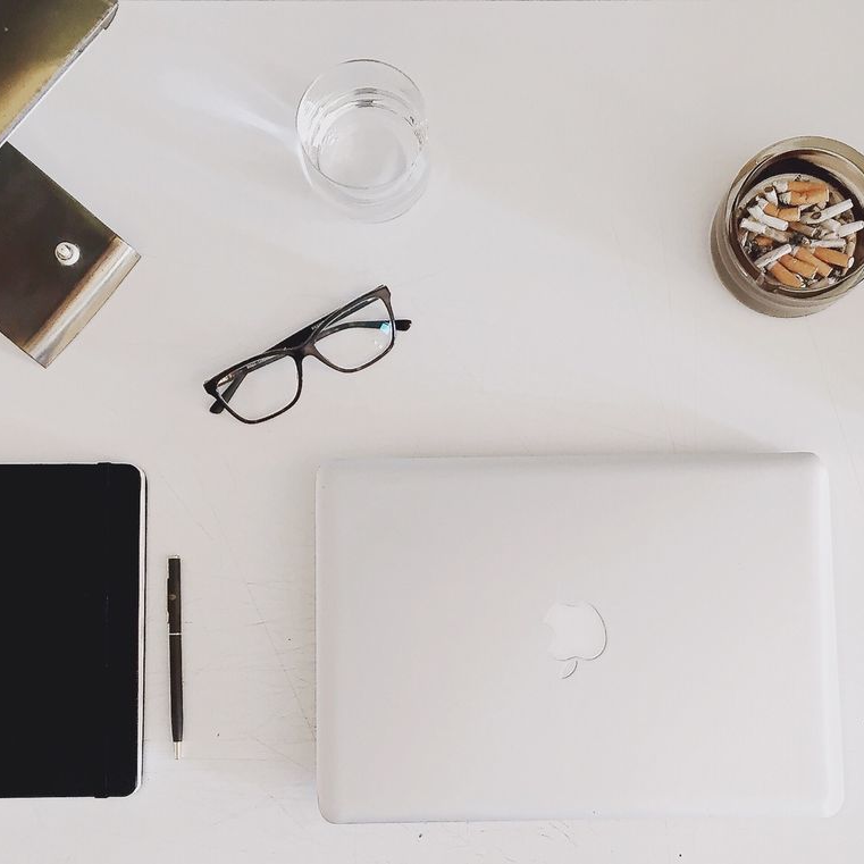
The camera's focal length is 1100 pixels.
(1) What's the range from the camera to the eyeglasses near (312, 340)? A rough figure will do.
Solution: It's 696 millimeters away.
(2) the camera and the drinking glass near (365, 139) less than 300 millimeters apart? Reply YES or NO.
Solution: NO
(3) camera to the black notebook near (35, 630) distance pls
A rough figure will do.
Solution: I'd say 680 millimeters.
(4) I'd like the distance from the camera to the black pen near (176, 656). A rough figure will do.
Solution: The camera is 700 millimeters from the black pen near (176, 656).
(5) Depth of pixel (653, 300) from the viewer? A rough figure will do.
Solution: It's 711 millimeters away.
(6) Let me know the depth of the silver laptop near (575, 640). A rough figure will do.
Solution: I'd estimate 657 millimeters.
